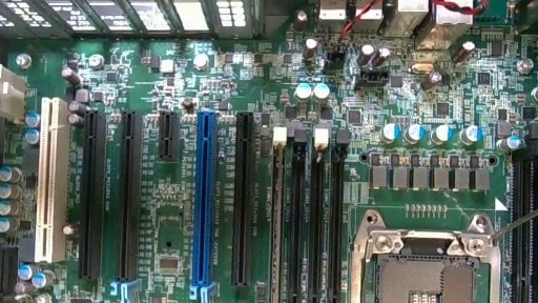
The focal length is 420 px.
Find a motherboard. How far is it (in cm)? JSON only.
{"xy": [218, 204], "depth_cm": 22.3}
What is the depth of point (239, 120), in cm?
21.4
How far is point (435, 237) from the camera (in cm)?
21.3
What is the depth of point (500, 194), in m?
0.214
